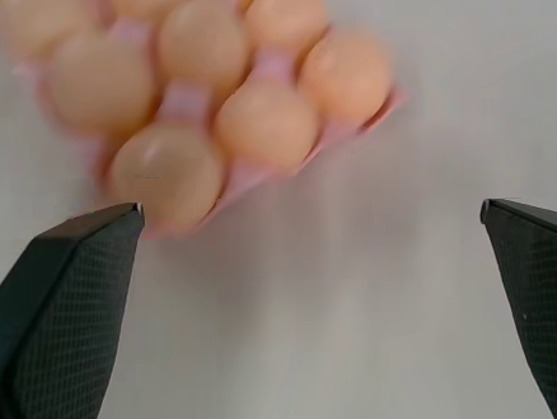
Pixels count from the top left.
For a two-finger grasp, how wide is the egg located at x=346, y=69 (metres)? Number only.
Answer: 0.037
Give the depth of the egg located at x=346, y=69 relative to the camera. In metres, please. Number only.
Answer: 0.198
